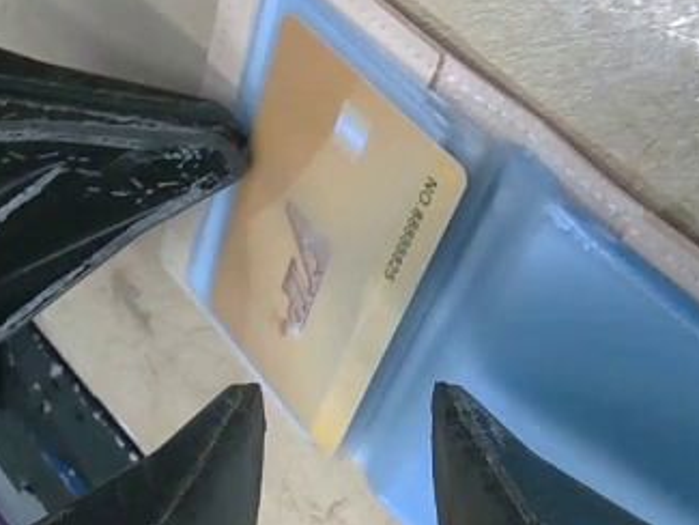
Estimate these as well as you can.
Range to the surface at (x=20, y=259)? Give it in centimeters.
18.9 centimeters.

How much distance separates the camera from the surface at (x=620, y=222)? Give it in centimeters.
13.5 centimeters.

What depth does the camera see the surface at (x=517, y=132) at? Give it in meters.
0.143 meters.

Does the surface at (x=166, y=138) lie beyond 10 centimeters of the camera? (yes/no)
Yes.

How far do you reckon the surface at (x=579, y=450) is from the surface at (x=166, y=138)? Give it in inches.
4.0 inches.

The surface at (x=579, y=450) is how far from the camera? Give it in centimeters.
14.8 centimeters.

